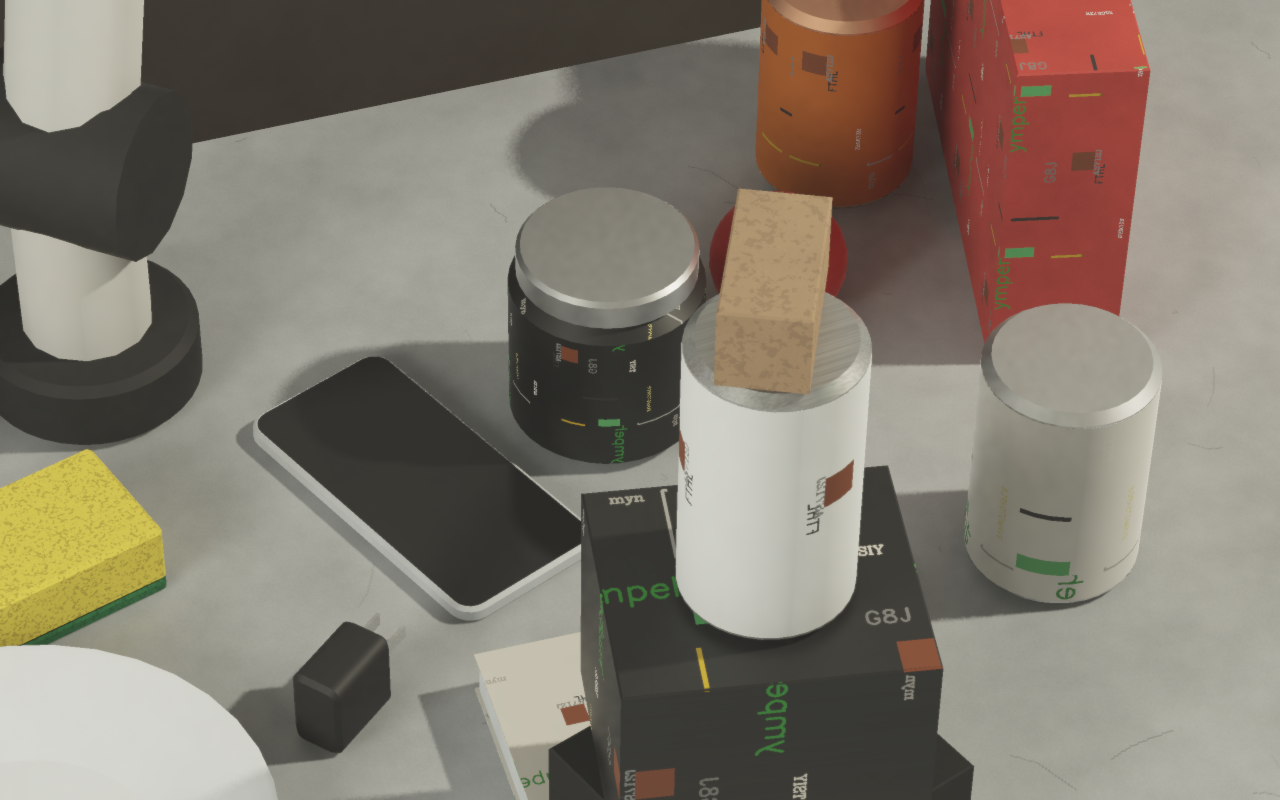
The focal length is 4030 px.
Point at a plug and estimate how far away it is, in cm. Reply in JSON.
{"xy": [344, 684], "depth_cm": 160.6}
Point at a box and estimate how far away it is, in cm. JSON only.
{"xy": [772, 291], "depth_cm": 136.2}
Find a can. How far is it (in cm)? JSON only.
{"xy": [1061, 452], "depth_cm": 162.9}
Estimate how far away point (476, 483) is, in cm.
173.1
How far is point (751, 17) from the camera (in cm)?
238.8
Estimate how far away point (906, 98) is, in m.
1.848
